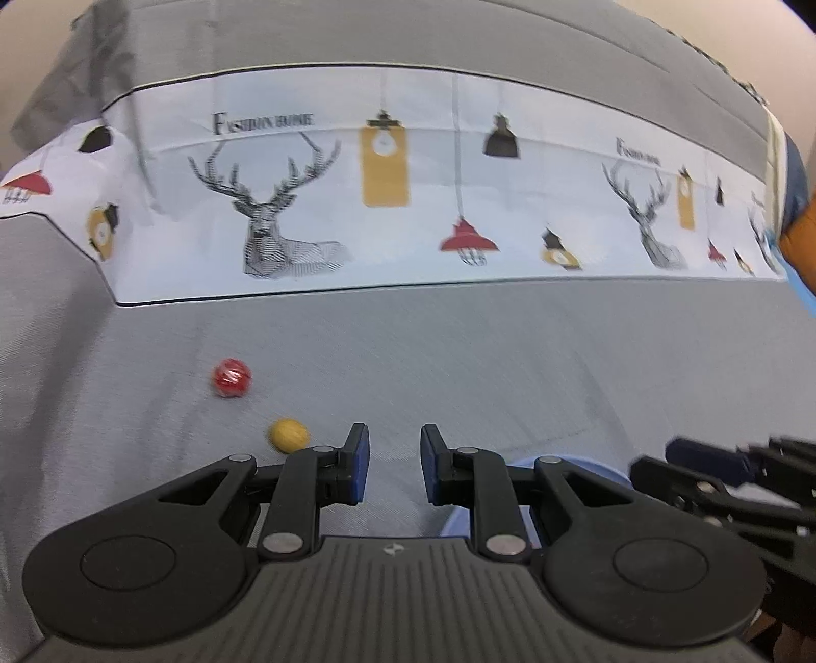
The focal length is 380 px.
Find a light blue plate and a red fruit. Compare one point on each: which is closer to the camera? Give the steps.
Light blue plate: pixel (457, 526), depth ≈ 22.1 cm
Red fruit: pixel (230, 376), depth ≈ 27.8 cm
Comparison: 22.1 < 27.8
Closer to the camera: light blue plate
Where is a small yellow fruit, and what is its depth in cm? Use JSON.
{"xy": [287, 433], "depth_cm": 25.9}
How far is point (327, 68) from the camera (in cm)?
37.8
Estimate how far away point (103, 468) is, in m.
0.22
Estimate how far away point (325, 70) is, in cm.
37.9
